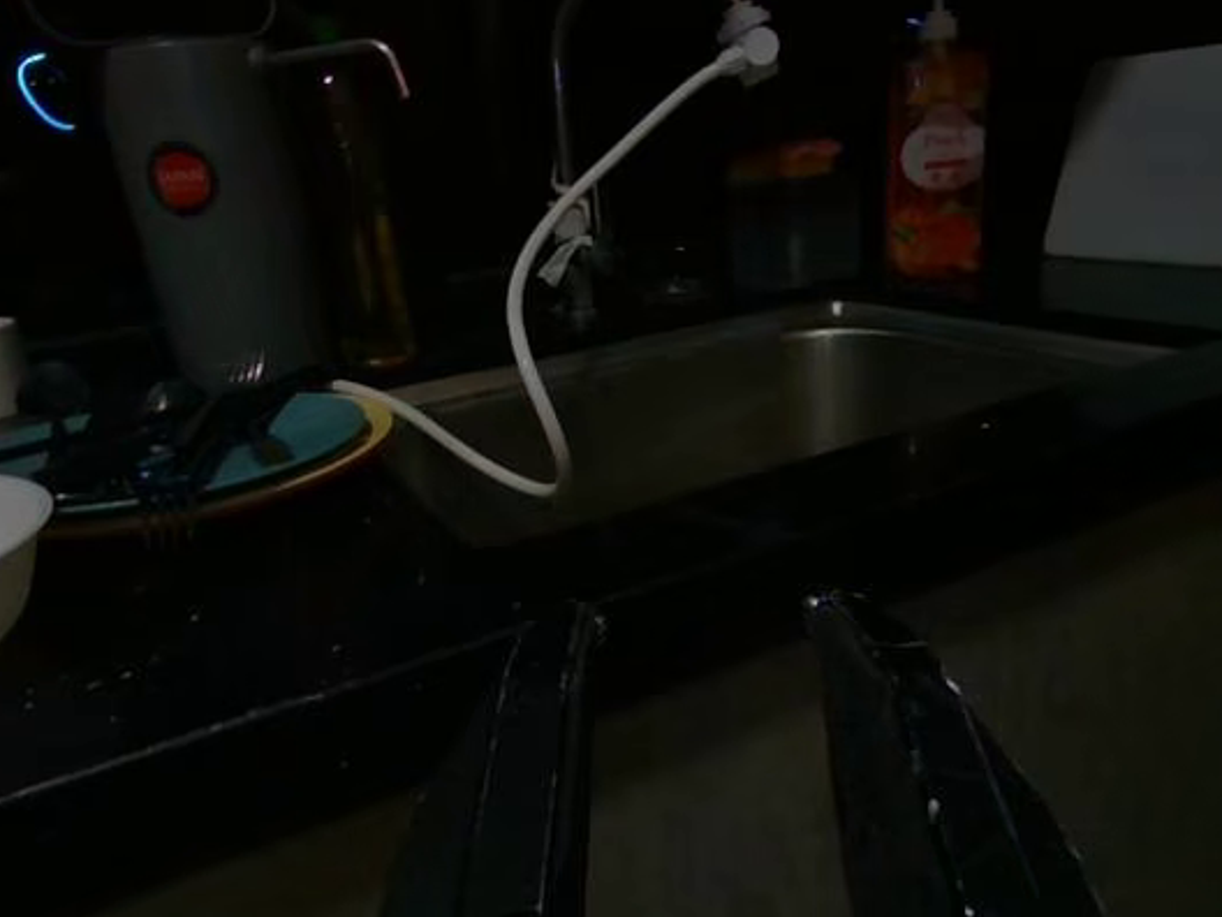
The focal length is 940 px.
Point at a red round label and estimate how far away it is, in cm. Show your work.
Pixel: (181, 179)
Edges: (182, 149), (182, 214)
Apparent size = 214 − 149 = 65 px
True size ≈ 4.1 cm
Depth = focal length × true size ÷ apparent size = 940 × 4.1 ÷ 65 = 59.3 cm
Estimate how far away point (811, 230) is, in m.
0.923
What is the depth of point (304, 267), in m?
0.680
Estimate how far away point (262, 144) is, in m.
0.632
